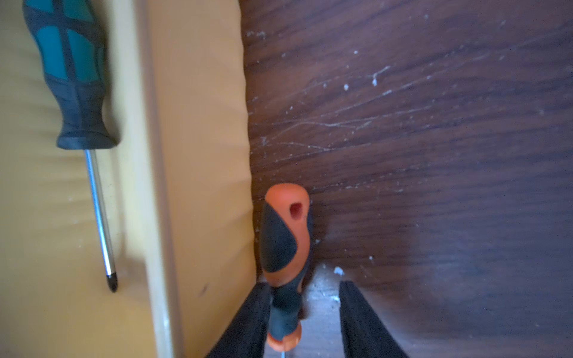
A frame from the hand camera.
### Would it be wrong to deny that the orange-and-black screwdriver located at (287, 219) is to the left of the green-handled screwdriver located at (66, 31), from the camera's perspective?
no

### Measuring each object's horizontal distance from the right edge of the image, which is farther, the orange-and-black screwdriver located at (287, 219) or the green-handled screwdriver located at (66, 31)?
the green-handled screwdriver

